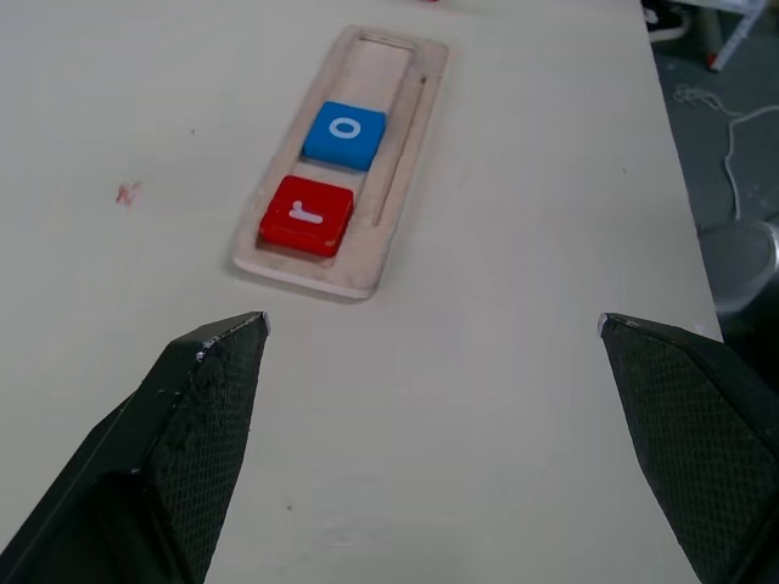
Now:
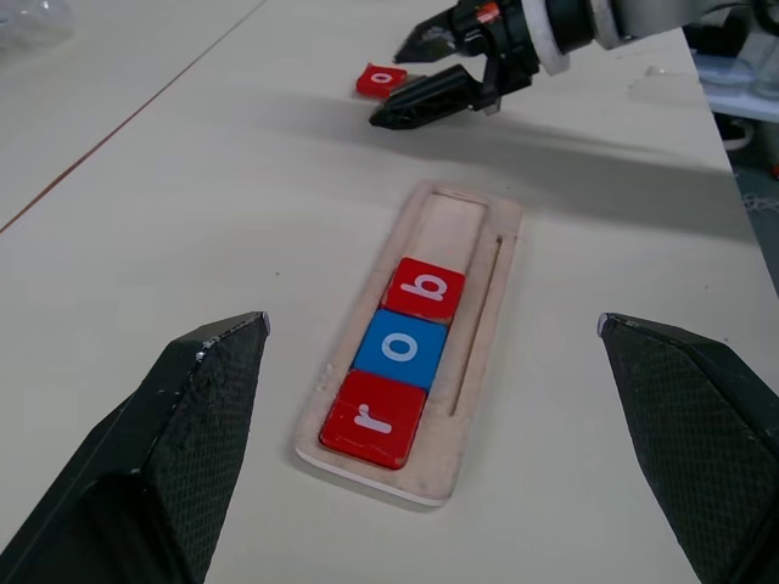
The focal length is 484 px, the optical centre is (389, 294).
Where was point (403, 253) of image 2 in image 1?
[329, 94]
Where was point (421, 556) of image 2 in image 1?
[351, 335]
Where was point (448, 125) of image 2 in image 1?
out of view
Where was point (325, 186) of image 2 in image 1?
[249, 31]
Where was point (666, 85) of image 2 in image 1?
out of view
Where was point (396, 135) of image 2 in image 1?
out of view
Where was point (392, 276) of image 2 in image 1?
[317, 116]
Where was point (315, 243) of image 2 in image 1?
[242, 84]
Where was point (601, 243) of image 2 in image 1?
[519, 85]
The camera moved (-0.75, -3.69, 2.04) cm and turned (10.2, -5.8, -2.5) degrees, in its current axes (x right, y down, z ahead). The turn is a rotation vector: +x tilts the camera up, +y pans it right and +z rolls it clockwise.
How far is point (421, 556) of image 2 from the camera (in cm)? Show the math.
In image 1: (351, 335)
Lens distortion: small
With the camera's turn undone = (351, 335) rotated by (-10.2, 5.8, 2.5) degrees = (396, 423)
Shift in y = 423 − 556 = -133 px
Pixels from centre = 423 − 294 = 129 px
Depth = (focal length × move down − pixels from centre × move ahead) / shift = (484 × (-3.69) − 129 × 2.04) / (-133) = (-1785.96 − 263.16) / (-133) = -2049.12 / (-133) = 15.4 cm
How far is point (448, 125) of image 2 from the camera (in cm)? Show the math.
In image 1: out of view, so can't triangulate
Depth ≈ 30.6 cm
